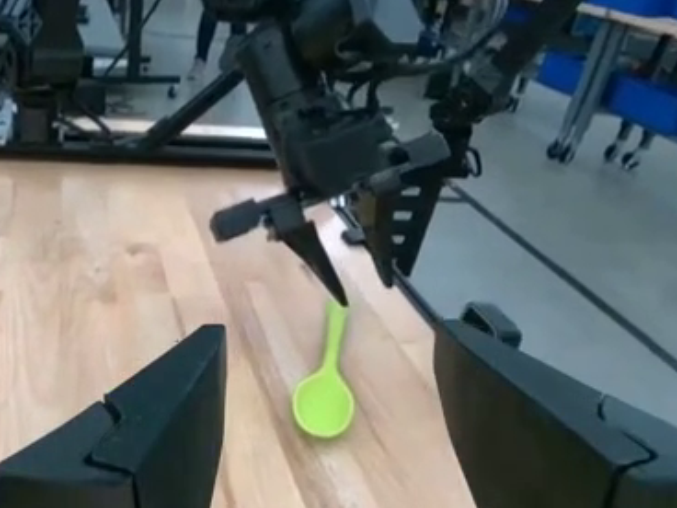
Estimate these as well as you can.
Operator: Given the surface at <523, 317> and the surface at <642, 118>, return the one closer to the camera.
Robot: the surface at <523, 317>
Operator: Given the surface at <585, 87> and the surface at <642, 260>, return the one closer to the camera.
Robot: the surface at <642, 260>
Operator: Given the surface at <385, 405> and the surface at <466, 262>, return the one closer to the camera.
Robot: the surface at <385, 405>
